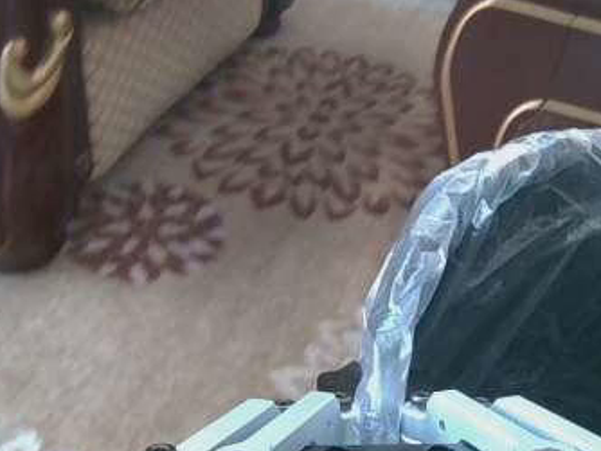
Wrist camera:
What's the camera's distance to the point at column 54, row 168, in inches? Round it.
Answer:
33 inches
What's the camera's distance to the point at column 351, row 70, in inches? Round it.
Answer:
56 inches
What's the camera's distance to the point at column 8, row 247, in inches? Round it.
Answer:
32 inches
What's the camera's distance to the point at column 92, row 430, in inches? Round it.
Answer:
28 inches
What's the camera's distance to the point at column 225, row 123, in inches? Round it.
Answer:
48 inches
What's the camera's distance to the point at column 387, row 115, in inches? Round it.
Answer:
51 inches
